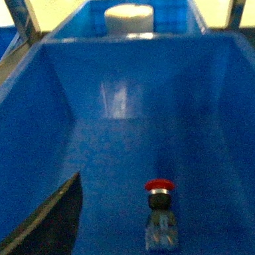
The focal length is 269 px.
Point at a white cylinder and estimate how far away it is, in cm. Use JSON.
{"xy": [128, 18], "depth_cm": 73.9}
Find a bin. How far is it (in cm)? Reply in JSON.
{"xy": [117, 96], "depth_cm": 53.2}
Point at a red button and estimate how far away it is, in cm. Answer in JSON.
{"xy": [160, 216], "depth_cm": 35.7}
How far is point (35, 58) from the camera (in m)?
0.430
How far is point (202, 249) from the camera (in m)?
0.345
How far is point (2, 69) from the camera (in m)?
0.761
